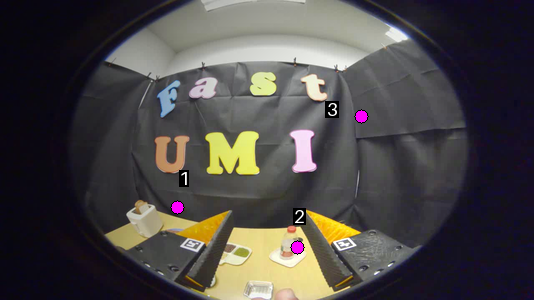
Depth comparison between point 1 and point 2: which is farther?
point 1
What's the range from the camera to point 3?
around 813 mm
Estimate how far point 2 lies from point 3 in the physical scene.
around 1050 mm
